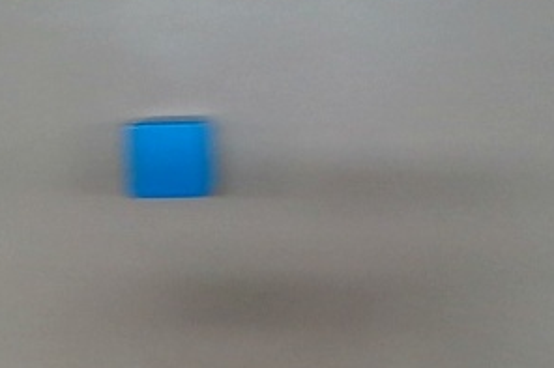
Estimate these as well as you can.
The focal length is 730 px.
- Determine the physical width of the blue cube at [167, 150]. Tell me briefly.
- Somewhere near 58 millimetres.
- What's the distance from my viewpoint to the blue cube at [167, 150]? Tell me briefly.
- Looks like 469 millimetres.
